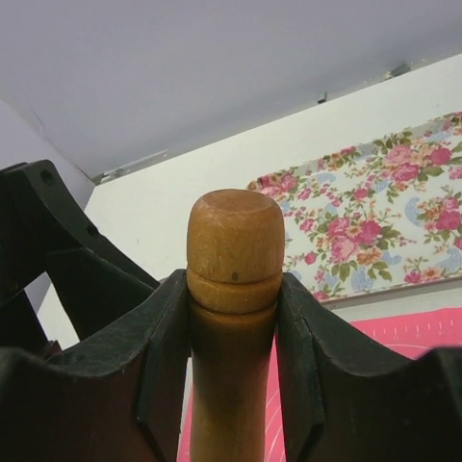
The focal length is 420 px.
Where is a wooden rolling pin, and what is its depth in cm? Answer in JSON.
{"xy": [237, 221], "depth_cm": 11.1}
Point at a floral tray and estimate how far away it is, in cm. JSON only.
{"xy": [401, 220], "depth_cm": 44.0}
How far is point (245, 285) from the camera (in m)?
0.116
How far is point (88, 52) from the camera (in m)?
0.674
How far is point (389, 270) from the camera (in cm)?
41.4
